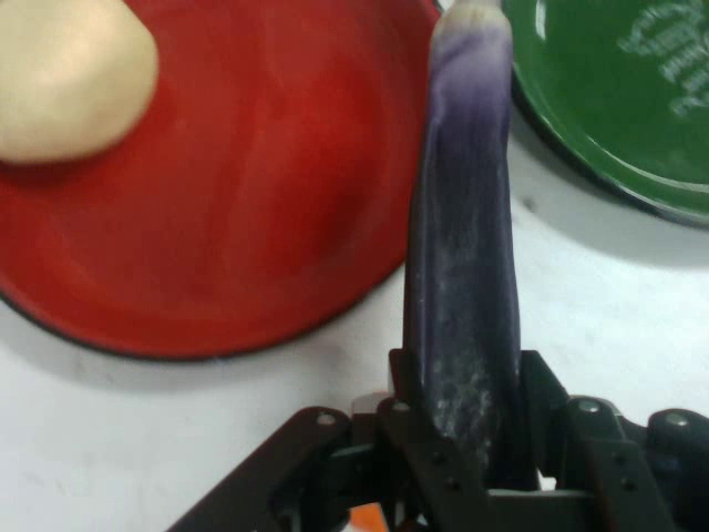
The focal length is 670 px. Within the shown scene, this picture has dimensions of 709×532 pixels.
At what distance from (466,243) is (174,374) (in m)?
0.18

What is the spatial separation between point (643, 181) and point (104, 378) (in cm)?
26.6

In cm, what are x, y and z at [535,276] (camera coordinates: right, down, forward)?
(8.6, 0.5, 32.0)

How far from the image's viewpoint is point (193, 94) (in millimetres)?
343

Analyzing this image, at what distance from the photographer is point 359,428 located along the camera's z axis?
5.45 inches

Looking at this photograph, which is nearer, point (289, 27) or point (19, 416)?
point (19, 416)

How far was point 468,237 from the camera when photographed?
0.18m

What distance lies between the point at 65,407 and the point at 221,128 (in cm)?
15.1

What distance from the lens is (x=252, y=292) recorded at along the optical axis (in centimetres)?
31.2

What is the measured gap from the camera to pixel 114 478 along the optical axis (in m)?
0.29

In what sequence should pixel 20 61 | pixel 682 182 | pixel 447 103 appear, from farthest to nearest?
pixel 682 182 → pixel 20 61 → pixel 447 103

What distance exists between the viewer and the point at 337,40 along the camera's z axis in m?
0.35

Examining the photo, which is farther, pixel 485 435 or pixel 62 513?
pixel 62 513

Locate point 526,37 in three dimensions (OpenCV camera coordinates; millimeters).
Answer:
(85, -114, 336)

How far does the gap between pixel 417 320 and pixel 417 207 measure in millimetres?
34

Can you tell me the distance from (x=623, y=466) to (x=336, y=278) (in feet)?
0.69

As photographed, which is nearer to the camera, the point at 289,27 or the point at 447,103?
the point at 447,103

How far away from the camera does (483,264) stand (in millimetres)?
180

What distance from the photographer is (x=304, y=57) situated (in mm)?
348

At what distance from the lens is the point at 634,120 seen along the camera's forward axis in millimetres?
332

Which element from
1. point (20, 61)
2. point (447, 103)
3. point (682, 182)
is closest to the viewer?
point (447, 103)

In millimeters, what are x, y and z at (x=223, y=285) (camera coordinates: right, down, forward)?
(-62, 9, 314)

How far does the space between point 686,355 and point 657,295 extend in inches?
1.17
